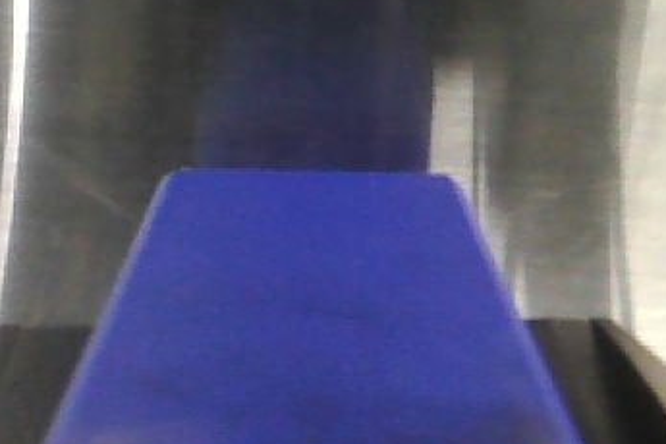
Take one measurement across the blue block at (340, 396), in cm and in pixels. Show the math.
Physical size ≈ 3.6 cm
Edges: (66, 396), (558, 396)
Apparent size = 558 - 66 = 492 px
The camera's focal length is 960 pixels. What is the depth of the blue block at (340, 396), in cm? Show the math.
Depth = focal length × physical size / apparent size = 960 × 3.6 / 492 = 7.0 cm
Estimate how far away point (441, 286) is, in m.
0.089
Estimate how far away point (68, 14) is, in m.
0.162
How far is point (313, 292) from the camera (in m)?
0.089
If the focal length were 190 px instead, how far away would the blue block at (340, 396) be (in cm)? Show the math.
Depth = focal length × physical size / apparent size = 190 × 3.6 / 492 = 1.4 cm
